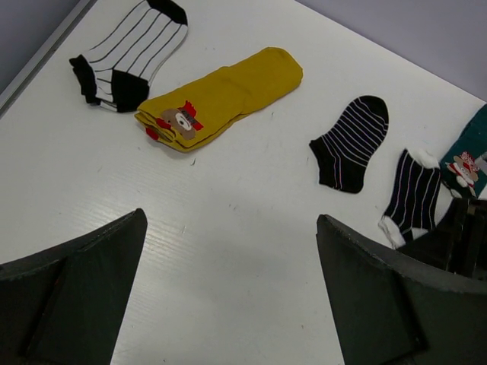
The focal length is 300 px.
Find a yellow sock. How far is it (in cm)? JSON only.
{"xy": [188, 117], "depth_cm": 39.4}
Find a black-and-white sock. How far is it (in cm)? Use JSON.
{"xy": [344, 151], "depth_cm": 45.5}
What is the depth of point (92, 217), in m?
0.332
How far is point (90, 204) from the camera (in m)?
0.336
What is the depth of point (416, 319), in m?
0.064
